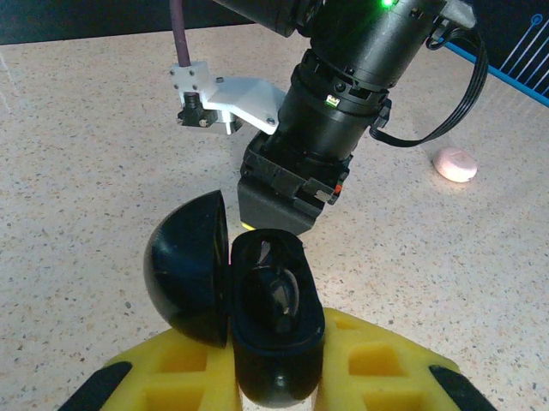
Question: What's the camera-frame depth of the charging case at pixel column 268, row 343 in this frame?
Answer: Approx. 0.063 m.

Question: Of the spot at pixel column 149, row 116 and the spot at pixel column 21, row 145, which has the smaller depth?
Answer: The spot at pixel column 21, row 145.

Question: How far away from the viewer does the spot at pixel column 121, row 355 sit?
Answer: Approx. 0.064 m.

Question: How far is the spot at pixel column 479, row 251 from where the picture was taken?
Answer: Approx. 0.323 m.

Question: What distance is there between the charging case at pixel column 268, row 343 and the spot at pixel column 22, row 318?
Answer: Approx. 0.230 m.

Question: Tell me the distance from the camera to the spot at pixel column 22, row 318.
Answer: Approx. 0.217 m.

